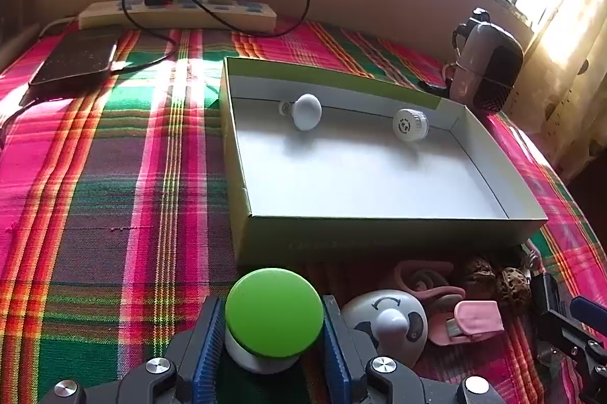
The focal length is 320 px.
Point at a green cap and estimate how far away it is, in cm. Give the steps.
Position in the image: (274, 318)
Endpoints: (226, 322), (323, 320)
Size in pixels = sqrt((323 - 226)^2 + (322 - 320)^2) = 97 px
Actual size ≈ 3.2 cm
Distance from the camera = focal length * actual size / size in pixels = 320 * 3.2 / 97 = 10.6 cm
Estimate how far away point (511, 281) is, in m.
0.145
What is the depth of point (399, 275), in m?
0.138
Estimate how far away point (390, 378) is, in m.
0.072
